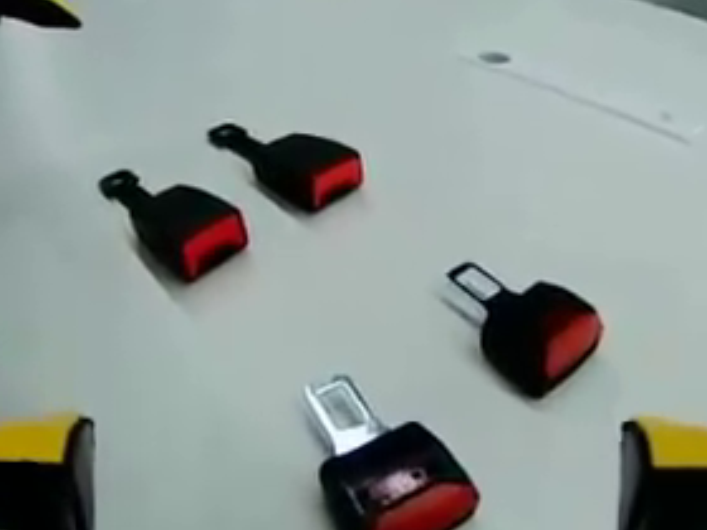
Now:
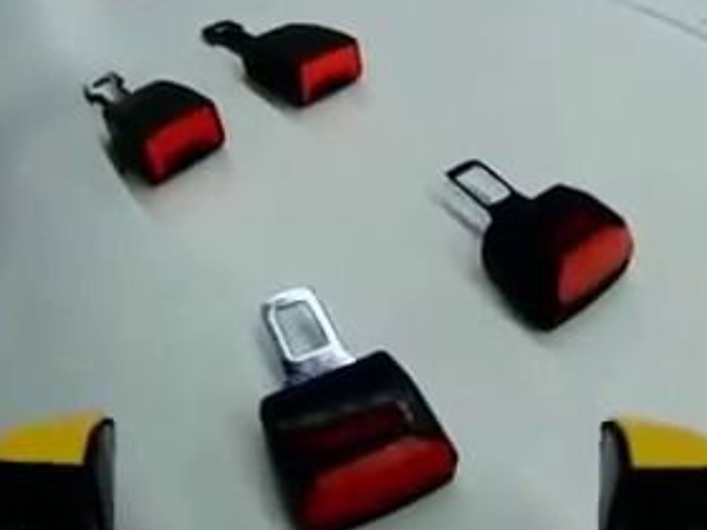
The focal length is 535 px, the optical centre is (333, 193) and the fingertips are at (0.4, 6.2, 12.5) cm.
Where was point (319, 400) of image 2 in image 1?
[367, 461]
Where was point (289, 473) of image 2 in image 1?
[344, 519]
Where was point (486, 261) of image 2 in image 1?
[484, 346]
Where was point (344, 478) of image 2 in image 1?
[391, 519]
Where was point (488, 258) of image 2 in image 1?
[486, 344]
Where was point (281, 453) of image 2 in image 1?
[338, 505]
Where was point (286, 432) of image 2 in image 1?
[343, 488]
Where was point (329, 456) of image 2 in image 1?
[377, 504]
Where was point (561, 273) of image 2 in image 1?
[547, 353]
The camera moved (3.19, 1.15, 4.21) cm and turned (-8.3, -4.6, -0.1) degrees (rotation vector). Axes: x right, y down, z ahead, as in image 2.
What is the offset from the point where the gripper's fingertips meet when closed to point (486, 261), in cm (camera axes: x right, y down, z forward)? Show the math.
Match in image 1: (484, 346)
Lens distortion: too large to triangulate
Estimated depth ≈ 20.6 cm
Right of the camera ≈ 6.1 cm
Down from the camera ≈ 2.7 cm
Offset = (right, down, depth) - fingertips = (6.1, 2.7, 20.6) - (0.4, 6.2, 12.5) = (5.7, -3.5, 8.1) cm
Between the fingers? no
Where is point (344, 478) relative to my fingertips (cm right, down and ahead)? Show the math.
Match in image 1: (391, 519)
Lens distortion: too large to triangulate
Estimated depth ≈ 13.1 cm
Right of the camera ≈ 0.3 cm
Down from the camera ≈ 7.8 cm
Offset = (right, down, depth) - fingertips = (0.3, 7.8, 13.1) - (0.4, 6.2, 12.5) = (-0.1, 1.6, 0.6) cm
Between the fingers? maybe
